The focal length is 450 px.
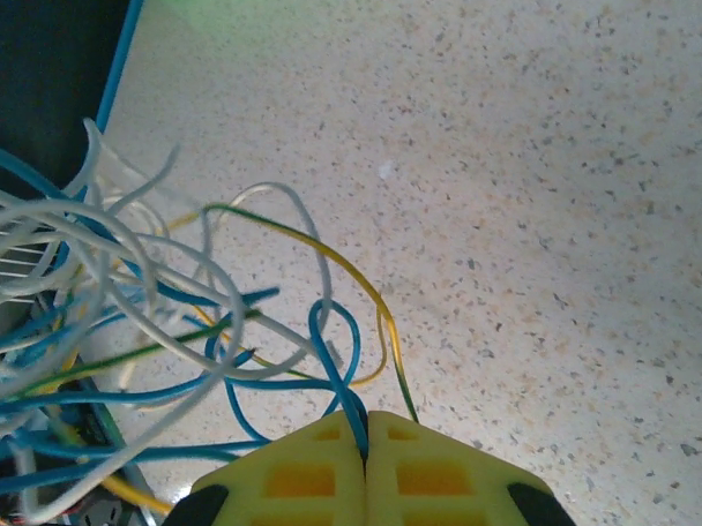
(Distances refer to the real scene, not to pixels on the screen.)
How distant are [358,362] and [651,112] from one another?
16.1 cm

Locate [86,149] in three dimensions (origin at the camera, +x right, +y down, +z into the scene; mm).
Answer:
(-359, -154, 616)

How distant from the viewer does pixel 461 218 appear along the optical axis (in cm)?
20.1

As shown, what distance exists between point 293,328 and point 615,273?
0.555ft

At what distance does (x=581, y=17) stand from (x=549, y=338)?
128 mm

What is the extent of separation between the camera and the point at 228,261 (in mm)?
322

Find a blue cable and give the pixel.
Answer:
[330,361]

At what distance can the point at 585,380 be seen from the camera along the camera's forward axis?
0.512 ft

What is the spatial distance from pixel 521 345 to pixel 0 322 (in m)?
0.704

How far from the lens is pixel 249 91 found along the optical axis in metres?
0.339

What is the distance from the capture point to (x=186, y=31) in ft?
1.421

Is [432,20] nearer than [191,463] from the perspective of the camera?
Yes

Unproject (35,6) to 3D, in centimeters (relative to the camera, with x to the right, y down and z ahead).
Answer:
(-36.7, -29.9, 53.2)

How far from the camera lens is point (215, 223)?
326mm

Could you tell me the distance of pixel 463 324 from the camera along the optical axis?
192 mm

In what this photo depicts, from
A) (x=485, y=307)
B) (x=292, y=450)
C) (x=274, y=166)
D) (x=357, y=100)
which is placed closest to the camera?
(x=292, y=450)

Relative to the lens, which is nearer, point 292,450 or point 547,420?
point 292,450

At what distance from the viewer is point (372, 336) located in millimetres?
224
